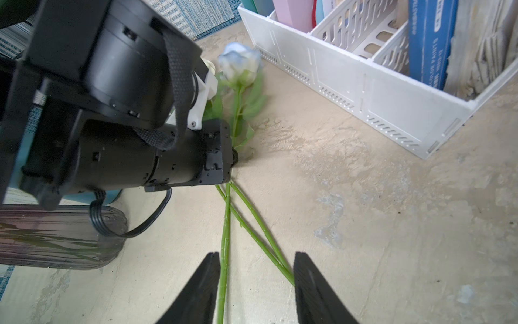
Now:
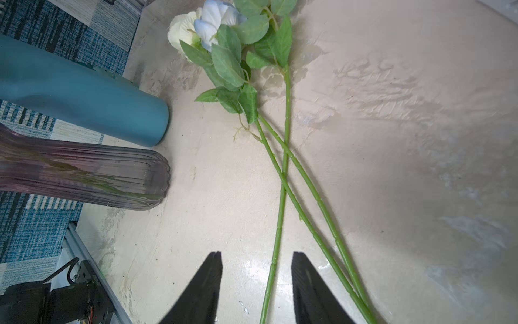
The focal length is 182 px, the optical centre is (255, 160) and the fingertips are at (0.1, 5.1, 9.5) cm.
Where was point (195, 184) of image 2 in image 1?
[154, 227]
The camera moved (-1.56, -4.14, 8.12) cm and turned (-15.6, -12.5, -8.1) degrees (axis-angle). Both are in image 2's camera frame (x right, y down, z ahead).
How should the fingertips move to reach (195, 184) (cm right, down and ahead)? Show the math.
Same point in image 1: (154, 227)
Lens distortion: small, but non-square pixels can throw off triangulation
Estimated depth ≈ 29.7 cm
Right of the camera ≈ -9.8 cm
Down from the camera ≈ 3.6 cm
Offset = (right, down, depth) - fingertips = (-9.8, 3.6, 29.7) - (0.1, 5.1, 9.5) = (-9.9, -1.5, 20.2) cm
Would closing now pinch that exact spot? no
